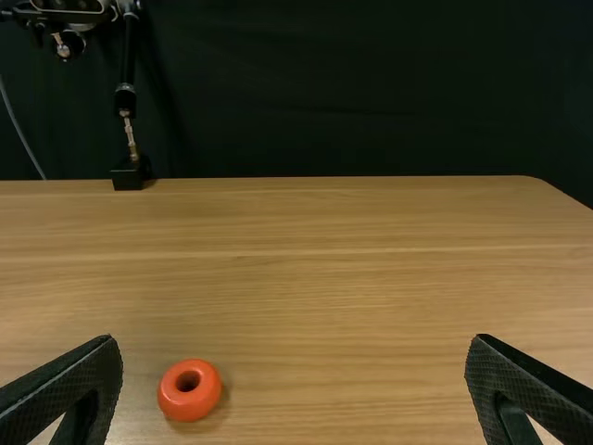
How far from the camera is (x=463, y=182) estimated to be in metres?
0.61

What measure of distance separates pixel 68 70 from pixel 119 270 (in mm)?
456

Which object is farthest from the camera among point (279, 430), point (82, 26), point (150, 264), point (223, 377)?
point (82, 26)

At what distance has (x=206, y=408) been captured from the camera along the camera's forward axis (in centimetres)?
24.1

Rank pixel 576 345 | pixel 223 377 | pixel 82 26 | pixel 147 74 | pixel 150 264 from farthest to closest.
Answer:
pixel 147 74 → pixel 82 26 → pixel 150 264 → pixel 576 345 → pixel 223 377

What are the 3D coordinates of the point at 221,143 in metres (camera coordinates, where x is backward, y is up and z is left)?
(-0.691, 0.156, 0.132)

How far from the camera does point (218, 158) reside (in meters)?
0.71

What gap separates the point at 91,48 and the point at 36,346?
535 millimetres

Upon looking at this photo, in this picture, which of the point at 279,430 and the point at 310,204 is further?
the point at 310,204

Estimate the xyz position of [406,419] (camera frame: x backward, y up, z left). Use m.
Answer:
(-0.247, -0.135, -0.080)

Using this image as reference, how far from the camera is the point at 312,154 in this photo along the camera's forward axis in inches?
27.41

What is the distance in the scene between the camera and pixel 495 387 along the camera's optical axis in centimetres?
8.1

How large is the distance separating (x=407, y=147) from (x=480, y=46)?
0.20 metres

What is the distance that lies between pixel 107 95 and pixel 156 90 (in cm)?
9.0

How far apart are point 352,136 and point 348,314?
16.85 inches

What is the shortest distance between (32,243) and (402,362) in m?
0.45

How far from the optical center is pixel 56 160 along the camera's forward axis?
0.71m

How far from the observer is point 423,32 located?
59.7 cm

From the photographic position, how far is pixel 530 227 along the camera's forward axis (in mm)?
477

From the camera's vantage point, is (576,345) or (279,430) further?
(576,345)

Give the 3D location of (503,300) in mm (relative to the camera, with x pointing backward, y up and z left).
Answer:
(-352, -76, -210)

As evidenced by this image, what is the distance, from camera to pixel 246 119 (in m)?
0.67

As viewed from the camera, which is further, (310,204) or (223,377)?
(310,204)
